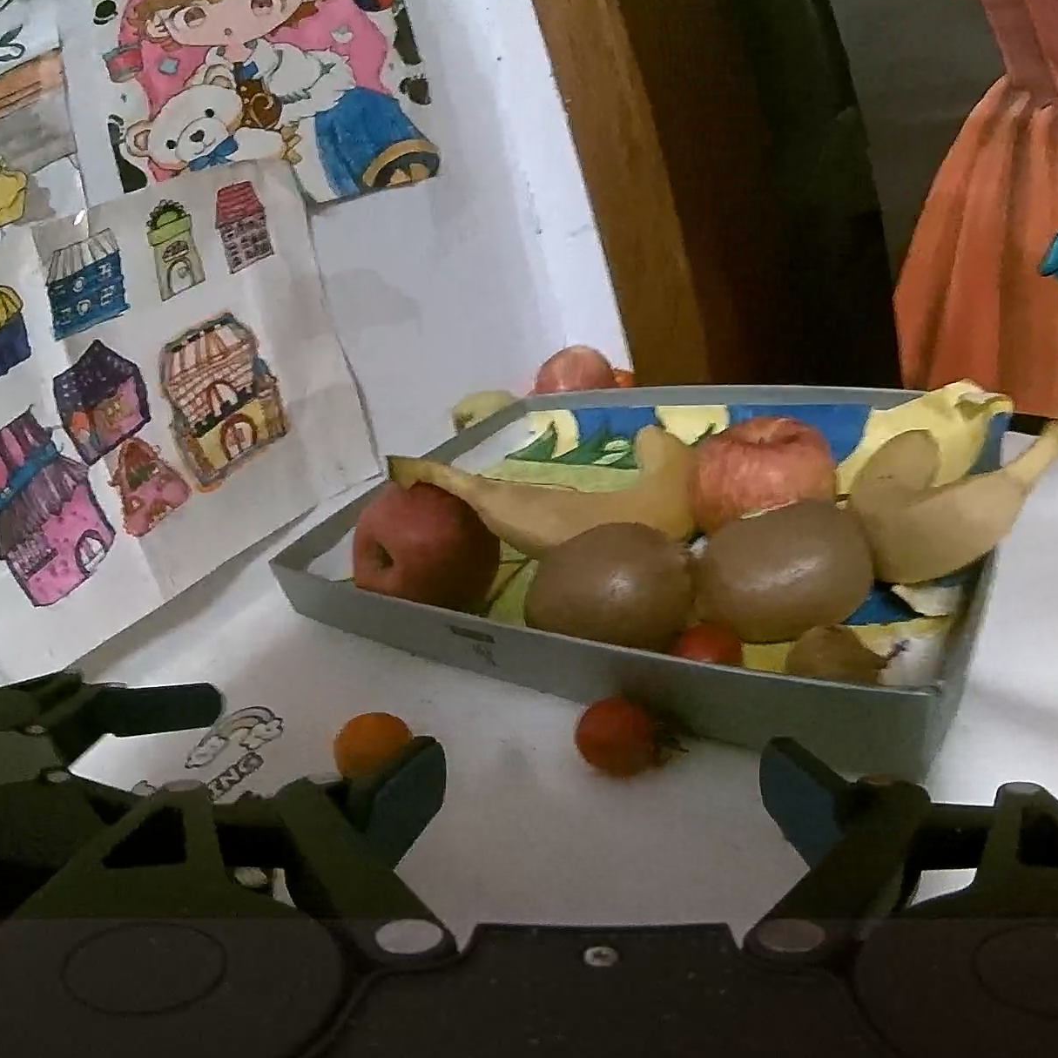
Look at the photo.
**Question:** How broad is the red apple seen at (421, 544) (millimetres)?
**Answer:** 68 mm

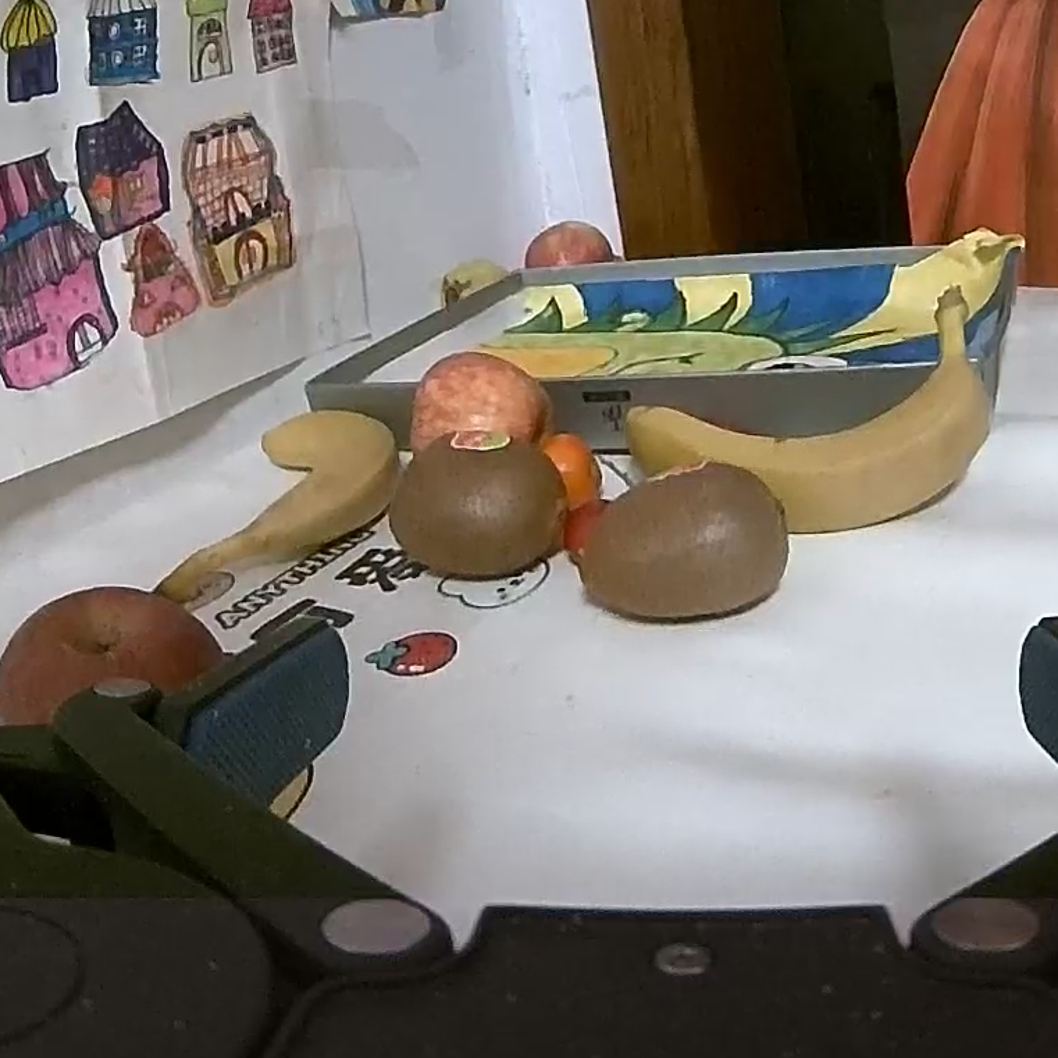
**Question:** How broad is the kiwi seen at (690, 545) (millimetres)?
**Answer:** 47 mm

